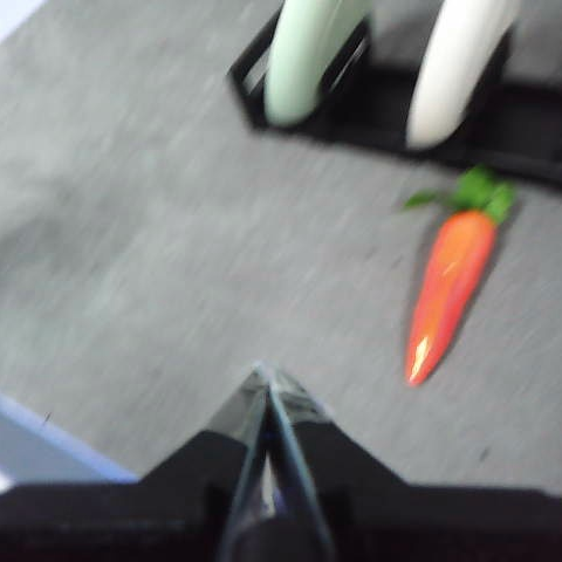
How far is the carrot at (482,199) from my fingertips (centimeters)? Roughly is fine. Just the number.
34
